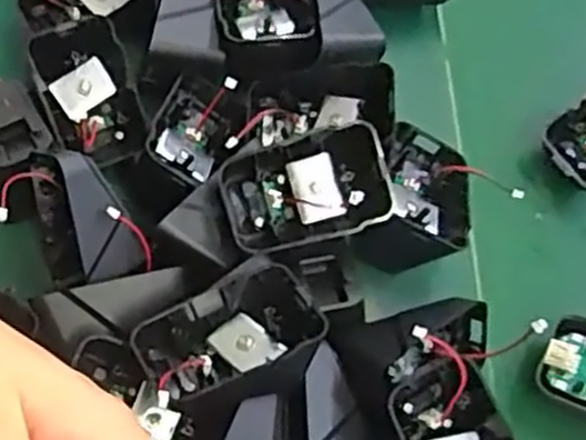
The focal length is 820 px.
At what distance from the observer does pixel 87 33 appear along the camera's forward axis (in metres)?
0.388

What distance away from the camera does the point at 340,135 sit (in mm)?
358

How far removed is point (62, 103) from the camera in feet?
1.289

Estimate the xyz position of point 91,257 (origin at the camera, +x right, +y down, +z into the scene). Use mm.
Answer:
(-87, 16, 341)

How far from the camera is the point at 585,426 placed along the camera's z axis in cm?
40.1

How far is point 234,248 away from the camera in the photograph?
353 millimetres

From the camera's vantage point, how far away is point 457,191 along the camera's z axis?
1.311 ft

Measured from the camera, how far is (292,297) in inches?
12.90

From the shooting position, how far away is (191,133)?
0.400m

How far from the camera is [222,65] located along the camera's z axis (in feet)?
1.323
